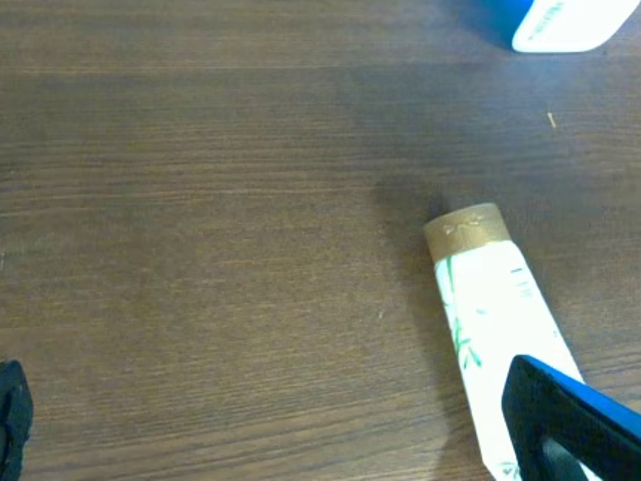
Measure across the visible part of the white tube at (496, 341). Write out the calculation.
Real size ≈ 6.1 cm
Endpoints: (455, 352), (557, 326)
Apparent size = √((557 − 455)² + (352 − 326)²) = 105 px
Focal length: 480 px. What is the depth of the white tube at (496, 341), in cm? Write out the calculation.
Distance = focal length × real size ÷ apparent size = 480 × 6.1 ÷ 105 = 27.9 cm
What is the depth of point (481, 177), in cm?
35.7
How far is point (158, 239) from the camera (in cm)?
31.6
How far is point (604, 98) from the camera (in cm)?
39.5
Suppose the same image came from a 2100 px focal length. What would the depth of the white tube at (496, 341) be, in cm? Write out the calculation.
Distance = focal length × real size ÷ apparent size = 2100 × 6.1 ÷ 105 = 122.0 cm
